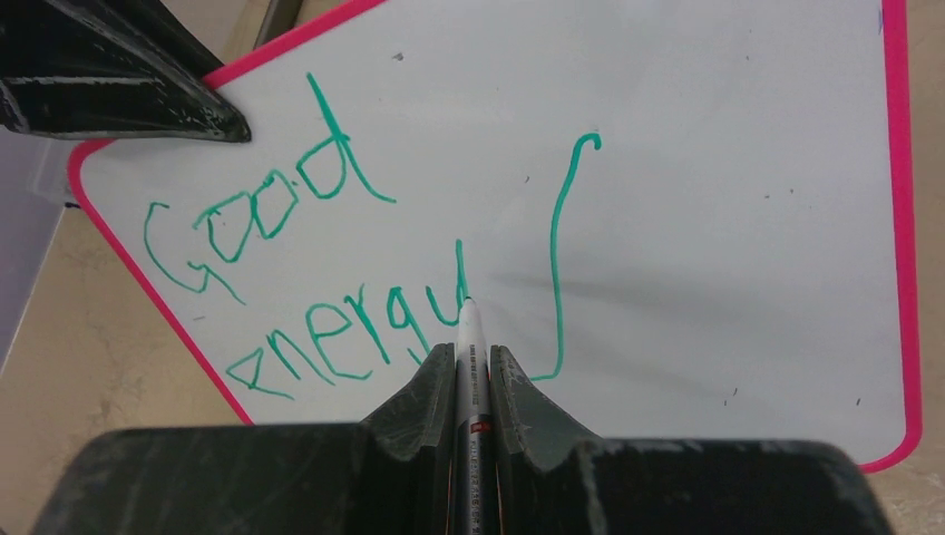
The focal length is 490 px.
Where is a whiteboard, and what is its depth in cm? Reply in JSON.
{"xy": [619, 164], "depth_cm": 18.3}
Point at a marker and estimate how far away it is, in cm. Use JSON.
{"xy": [470, 385], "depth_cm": 12.1}
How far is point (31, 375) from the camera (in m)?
0.52
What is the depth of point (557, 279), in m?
0.21
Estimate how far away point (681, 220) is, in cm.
18.8
